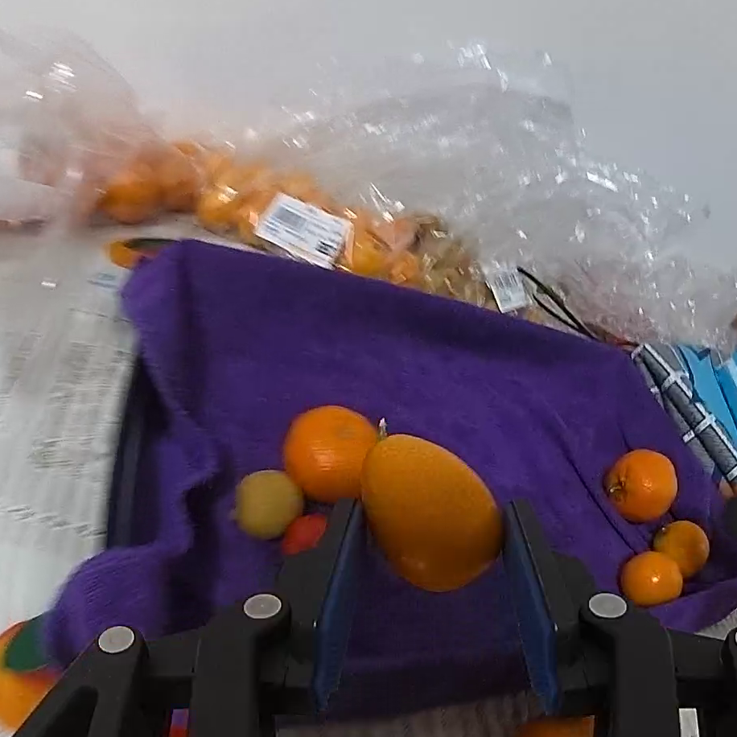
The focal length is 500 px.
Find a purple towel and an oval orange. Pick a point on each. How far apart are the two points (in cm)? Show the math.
Purple towel: at (408, 343), depth ≈ 29.7 cm
Oval orange: at (430, 512), depth ≈ 11.3 cm
Gap in the image plane ≈ 5.7 cm
Depth gap = 29.7 − 11.3 = 18.4 cm
Distance = √(gap in the image plane² + depth gap²) = √(5.7² + 18.4²) = 19.3 cm
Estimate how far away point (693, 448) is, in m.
0.334
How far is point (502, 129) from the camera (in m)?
0.384
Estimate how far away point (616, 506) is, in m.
0.268
